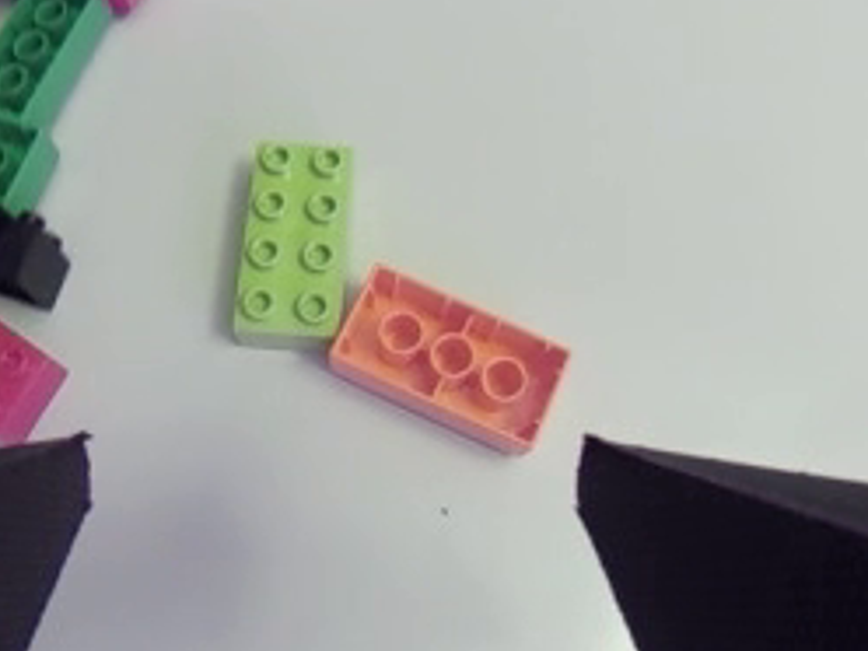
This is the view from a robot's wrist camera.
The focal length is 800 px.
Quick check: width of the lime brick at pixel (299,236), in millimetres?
31 mm
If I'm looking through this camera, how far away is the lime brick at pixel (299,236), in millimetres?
239 mm
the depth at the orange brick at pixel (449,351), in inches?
9.0 in
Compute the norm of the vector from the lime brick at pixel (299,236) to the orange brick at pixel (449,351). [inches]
2.2 in
